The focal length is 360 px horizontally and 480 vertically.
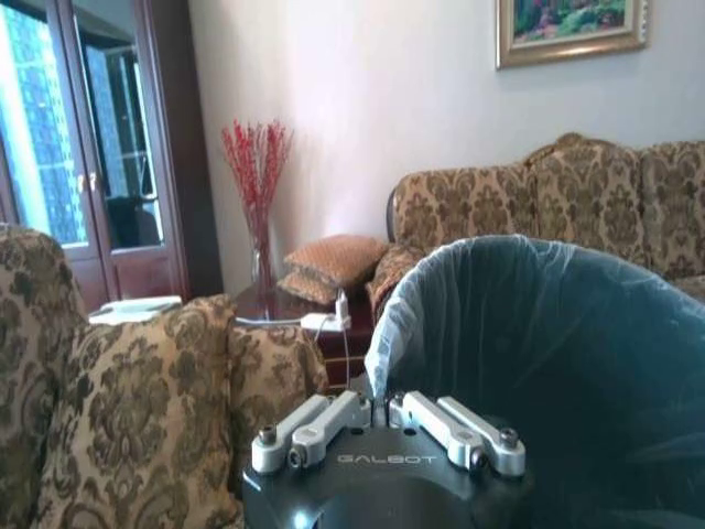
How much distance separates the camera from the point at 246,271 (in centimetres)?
231.5

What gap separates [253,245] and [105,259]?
2.573 ft

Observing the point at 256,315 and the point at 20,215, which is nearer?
the point at 256,315

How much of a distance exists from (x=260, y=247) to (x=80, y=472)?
1395 mm

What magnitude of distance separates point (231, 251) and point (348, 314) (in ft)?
3.554

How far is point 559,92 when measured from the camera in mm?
2037

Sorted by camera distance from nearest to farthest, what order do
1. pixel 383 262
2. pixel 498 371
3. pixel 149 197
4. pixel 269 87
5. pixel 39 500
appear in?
1. pixel 498 371
2. pixel 39 500
3. pixel 383 262
4. pixel 149 197
5. pixel 269 87

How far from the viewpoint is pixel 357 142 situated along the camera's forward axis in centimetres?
215.6

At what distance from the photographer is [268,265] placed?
2.096 m

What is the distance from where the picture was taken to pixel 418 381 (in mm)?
220

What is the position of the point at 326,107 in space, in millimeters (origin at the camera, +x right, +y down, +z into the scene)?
(-181, -718, 2148)

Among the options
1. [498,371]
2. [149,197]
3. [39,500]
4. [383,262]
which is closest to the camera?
[498,371]

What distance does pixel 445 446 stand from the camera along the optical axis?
0.128 metres

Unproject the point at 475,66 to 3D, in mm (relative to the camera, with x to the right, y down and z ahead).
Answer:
(682, -864, 2054)

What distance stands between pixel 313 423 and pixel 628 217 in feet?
7.138

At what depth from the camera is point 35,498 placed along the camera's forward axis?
0.741 meters

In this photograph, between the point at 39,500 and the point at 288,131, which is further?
the point at 288,131

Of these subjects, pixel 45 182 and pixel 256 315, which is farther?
pixel 45 182

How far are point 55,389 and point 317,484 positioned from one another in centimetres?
101.0

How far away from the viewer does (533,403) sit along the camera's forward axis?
25.0 centimetres

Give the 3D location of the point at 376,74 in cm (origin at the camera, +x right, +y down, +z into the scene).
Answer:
(11.4, -84.8, 210.1)

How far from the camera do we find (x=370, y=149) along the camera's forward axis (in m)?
2.155

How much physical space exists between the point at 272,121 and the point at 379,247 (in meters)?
0.910
